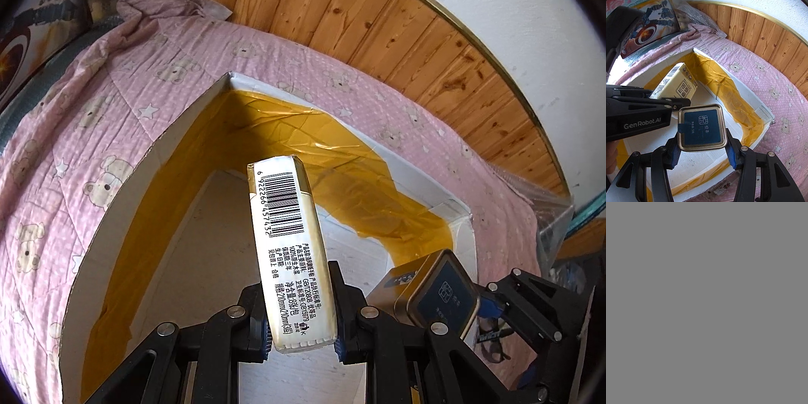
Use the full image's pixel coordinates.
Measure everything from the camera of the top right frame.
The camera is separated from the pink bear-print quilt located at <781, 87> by 31.2 centimeters.
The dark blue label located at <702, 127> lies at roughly 9.0 centimeters from the camera.
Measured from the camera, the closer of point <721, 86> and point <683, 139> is point <683, 139>.
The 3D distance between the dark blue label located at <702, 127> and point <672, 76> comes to 8.4 centimeters.
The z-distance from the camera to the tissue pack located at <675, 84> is 13.1 centimeters.
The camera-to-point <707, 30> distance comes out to 46.7 centimeters.
